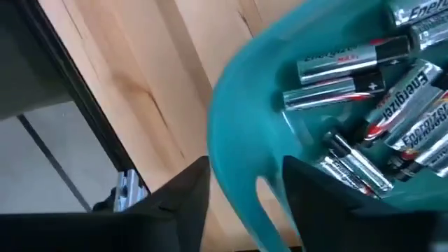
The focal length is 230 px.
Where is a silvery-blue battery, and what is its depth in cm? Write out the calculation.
Position in the image: (416, 91)
Edges: (388, 92), (417, 119)
Span in the image = √((417 − 388)² + (119 − 92)²) = 40 px
Actual span ≈ 1.9 cm
Distance = focal length × actual span / span in the image = 230 × 1.9 / 40 = 10.9 cm
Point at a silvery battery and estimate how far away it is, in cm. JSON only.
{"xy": [409, 10], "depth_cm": 9.9}
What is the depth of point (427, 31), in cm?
10.1
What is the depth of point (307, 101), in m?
0.118
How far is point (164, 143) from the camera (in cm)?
17.4
